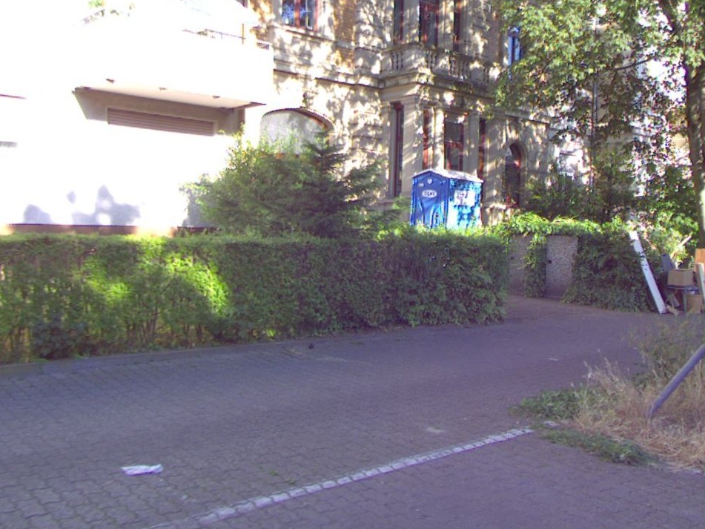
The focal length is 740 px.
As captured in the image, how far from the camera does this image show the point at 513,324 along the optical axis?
10.3 meters

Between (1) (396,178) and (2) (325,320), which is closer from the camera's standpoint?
(2) (325,320)

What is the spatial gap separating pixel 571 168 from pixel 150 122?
1267 centimetres

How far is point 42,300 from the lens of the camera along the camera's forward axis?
6.37 meters

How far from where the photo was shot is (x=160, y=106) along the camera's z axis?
590 inches

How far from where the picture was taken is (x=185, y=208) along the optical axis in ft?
50.8

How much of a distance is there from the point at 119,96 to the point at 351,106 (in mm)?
6057

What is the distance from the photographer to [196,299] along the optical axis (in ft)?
24.0

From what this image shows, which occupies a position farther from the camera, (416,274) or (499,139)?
(499,139)

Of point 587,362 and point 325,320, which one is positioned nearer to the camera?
point 587,362

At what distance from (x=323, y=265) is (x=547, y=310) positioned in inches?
188

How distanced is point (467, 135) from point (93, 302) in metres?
14.6

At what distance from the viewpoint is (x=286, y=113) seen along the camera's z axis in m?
17.4

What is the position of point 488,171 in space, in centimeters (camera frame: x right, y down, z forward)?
(376, -246, 2035)

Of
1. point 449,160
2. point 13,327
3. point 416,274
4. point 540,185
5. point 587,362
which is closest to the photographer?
point 13,327

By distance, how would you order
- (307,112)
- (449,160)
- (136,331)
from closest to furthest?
1. (136,331)
2. (307,112)
3. (449,160)

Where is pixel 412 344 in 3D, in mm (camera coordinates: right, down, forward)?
(690, 882, 8508)

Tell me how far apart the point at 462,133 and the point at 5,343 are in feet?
49.6

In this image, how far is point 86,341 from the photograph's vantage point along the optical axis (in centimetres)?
684

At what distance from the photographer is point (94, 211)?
46.4 feet

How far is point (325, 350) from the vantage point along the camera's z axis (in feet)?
25.8

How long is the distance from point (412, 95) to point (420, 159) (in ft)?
4.99

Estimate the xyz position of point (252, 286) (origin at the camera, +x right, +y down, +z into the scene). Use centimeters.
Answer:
(-106, 23, 781)
